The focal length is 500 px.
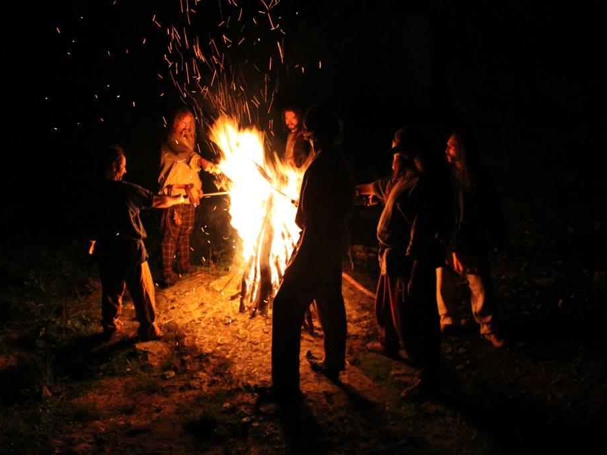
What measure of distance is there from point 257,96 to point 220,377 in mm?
8353

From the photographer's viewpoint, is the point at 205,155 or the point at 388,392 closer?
the point at 388,392

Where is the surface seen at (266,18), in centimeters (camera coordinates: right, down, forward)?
(-87, -494, 1177)

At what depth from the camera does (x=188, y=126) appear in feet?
23.3

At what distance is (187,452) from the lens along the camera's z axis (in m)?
3.74

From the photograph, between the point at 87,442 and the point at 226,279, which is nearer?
the point at 87,442

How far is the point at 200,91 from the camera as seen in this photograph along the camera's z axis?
11.8m

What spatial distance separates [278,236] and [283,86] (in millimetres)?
6994

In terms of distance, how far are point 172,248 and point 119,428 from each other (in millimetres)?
3445

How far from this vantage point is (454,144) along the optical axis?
16.7ft

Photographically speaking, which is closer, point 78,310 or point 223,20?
point 78,310

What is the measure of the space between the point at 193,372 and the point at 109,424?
39.2 inches

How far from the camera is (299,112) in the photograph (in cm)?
682

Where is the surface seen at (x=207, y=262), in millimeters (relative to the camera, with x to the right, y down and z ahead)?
(-1556, 562, 8064)

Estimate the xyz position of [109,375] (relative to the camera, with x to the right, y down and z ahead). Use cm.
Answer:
(-190, 145, 487)

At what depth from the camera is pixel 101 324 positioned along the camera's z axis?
5780 millimetres

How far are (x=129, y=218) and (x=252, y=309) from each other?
1.91 metres

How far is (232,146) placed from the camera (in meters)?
6.02

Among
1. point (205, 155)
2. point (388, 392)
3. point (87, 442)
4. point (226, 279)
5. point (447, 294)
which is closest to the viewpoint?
point (87, 442)

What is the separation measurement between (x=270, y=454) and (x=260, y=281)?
250 centimetres

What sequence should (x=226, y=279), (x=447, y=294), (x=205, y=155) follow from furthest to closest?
1. (x=205, y=155)
2. (x=226, y=279)
3. (x=447, y=294)

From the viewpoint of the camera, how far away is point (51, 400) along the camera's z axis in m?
4.35

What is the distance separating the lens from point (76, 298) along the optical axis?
6788 millimetres
